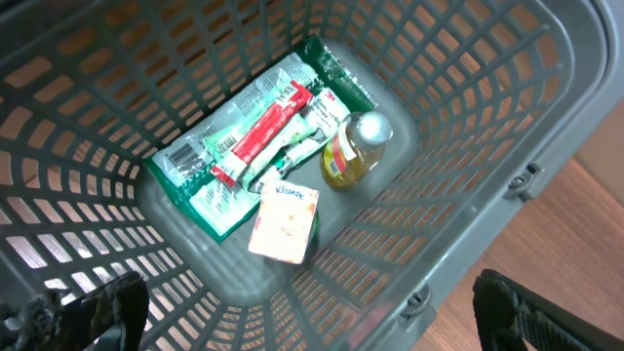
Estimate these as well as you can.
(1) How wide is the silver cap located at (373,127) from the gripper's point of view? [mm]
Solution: 29
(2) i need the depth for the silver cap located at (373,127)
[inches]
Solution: 10.7
